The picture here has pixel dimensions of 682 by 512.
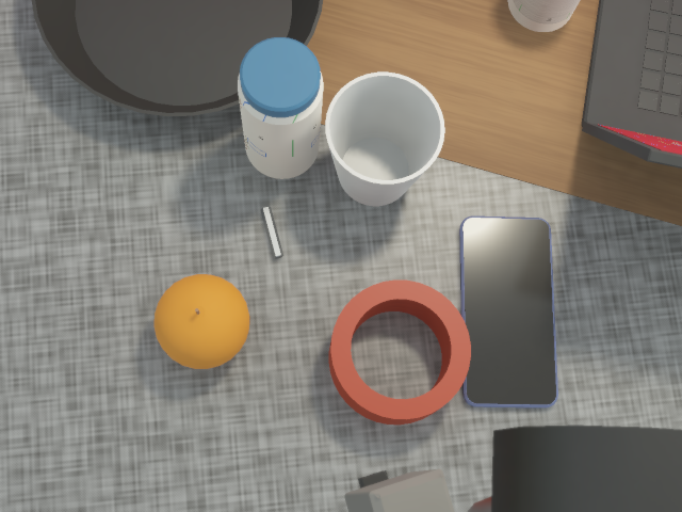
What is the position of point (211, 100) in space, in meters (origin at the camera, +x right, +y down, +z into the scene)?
(-0.109, -0.131, 0.816)

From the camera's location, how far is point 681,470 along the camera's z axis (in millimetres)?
290

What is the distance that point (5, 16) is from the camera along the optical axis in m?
0.832

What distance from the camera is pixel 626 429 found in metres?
0.295

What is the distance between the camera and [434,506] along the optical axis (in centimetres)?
46.2

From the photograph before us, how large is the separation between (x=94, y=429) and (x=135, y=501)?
6.4cm

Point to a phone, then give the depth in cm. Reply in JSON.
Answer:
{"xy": [508, 312], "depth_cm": 77.9}

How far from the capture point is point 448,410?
2.510 feet

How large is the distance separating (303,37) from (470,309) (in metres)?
0.262

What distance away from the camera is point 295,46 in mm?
681

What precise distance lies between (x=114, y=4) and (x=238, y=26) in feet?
0.353

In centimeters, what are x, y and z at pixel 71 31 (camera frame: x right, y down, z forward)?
(-22.7, -18.9, 81.8)

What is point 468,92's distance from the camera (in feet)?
2.734

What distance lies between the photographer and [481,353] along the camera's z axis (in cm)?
76.9

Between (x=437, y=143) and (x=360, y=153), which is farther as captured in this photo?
(x=360, y=153)

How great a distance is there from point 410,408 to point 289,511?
12.5 cm

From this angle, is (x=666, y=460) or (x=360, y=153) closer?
(x=666, y=460)

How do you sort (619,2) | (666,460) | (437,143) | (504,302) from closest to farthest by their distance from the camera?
(666,460)
(437,143)
(504,302)
(619,2)

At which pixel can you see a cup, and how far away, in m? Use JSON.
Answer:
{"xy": [383, 136], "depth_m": 0.811}
